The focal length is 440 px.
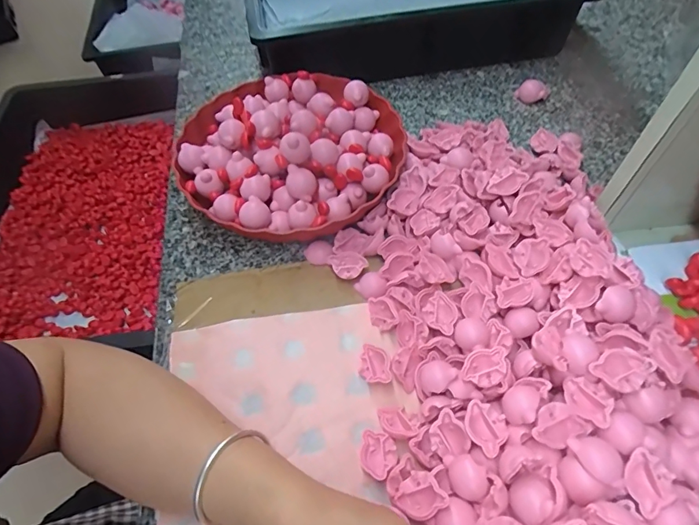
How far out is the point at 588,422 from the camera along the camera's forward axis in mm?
294

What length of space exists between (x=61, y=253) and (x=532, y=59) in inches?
30.66

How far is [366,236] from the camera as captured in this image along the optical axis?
441mm

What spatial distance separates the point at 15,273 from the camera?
0.698 m

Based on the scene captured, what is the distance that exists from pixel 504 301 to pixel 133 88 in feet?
2.590

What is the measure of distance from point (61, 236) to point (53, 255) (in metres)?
0.039

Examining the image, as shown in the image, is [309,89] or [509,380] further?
[309,89]

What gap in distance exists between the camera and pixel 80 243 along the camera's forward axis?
72.9 centimetres

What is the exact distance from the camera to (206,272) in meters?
0.433

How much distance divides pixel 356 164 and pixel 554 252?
0.674 ft

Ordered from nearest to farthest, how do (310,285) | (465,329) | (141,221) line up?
(465,329) < (310,285) < (141,221)

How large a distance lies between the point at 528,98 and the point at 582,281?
11.99 inches

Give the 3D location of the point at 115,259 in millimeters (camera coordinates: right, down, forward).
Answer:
(-378, -4, 709)

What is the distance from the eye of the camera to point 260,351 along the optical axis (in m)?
0.372

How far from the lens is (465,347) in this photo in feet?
1.167

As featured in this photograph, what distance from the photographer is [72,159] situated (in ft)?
2.708

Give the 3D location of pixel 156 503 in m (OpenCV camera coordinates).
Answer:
(-0.132, 0.165, 0.301)

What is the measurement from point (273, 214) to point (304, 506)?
0.862ft

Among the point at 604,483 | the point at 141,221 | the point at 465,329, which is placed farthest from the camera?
the point at 141,221

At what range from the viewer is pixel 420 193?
441mm

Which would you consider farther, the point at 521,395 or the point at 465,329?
the point at 465,329

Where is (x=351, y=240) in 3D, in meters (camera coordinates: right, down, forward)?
(0.002, -0.022, 0.436)

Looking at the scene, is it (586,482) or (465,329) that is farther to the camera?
(465,329)
